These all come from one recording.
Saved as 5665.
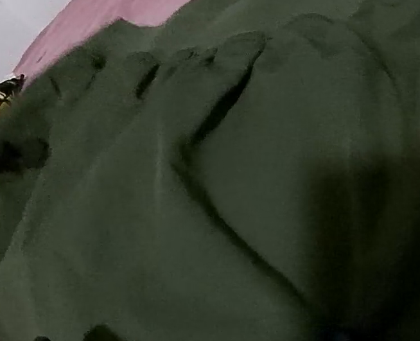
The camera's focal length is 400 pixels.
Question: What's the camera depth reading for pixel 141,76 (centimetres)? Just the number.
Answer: 23.3

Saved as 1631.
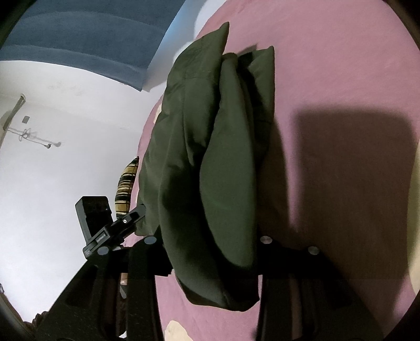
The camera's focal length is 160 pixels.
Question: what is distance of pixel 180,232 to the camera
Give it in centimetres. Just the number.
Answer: 8.3

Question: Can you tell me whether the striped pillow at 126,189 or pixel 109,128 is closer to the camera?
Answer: striped pillow at 126,189

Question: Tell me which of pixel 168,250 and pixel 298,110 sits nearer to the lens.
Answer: pixel 168,250

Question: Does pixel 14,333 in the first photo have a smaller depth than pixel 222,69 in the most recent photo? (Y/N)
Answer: N

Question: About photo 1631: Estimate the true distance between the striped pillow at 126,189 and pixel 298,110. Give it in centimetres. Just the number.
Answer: 95.0

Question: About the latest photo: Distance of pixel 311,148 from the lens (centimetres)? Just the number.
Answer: 10.6

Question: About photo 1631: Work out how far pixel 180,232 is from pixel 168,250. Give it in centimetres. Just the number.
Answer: 1.2

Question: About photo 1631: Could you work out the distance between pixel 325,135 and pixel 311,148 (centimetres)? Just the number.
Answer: 1.6

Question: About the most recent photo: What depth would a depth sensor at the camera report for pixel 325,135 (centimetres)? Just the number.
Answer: 9.6

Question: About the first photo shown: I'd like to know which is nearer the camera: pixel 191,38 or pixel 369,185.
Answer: pixel 369,185

